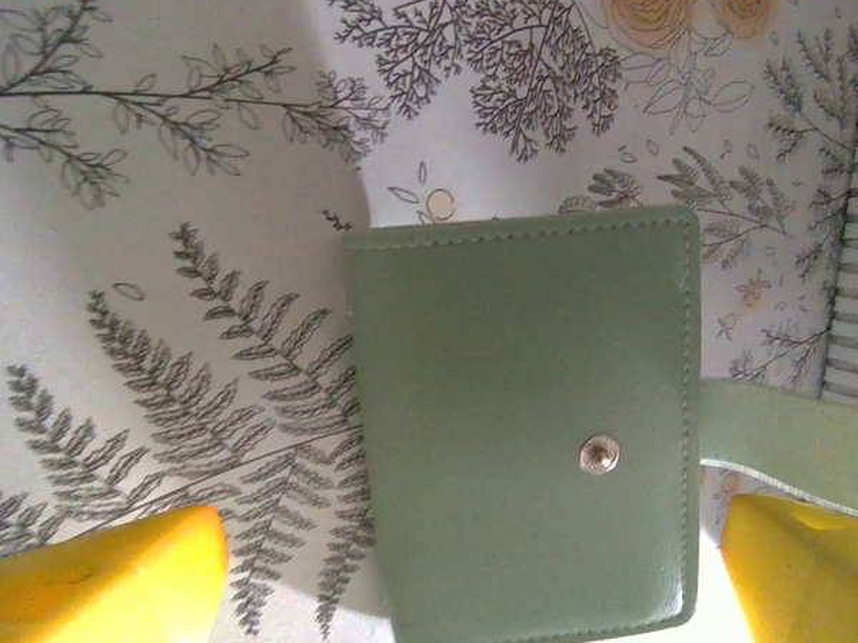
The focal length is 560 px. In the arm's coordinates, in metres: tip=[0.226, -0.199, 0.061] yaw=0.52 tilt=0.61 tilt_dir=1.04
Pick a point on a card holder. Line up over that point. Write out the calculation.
Card holder: at (522, 433)
Going straight down, the gripper lands at: (395, 463)
Error right in the picture ≈ 0.025 m
Error up in the picture ≈ 0.007 m
Picture right, in the arm's axes = (cos(yaw), sin(yaw)) = (cos(0.52), sin(0.52)) = (0.868, 0.497)
Picture up, in the arm's axes = (-sin(yaw), cos(yaw)) = (-0.497, 0.868)
Move = error right × picture right + error up × picture up = 0.025 × (0.868, 0.497) + 0.007 × (-0.497, 0.868) = (0.018, 0.019) m
New position = tip + move = (0.226, -0.199) + (0.018, 0.019) = (0.244, -0.180) m
Distance to move = √(0.018² + 0.019²) = 0.026 m
Lined up before the move (within 0.02 m)? 0.026 ≥ 0.02, so no
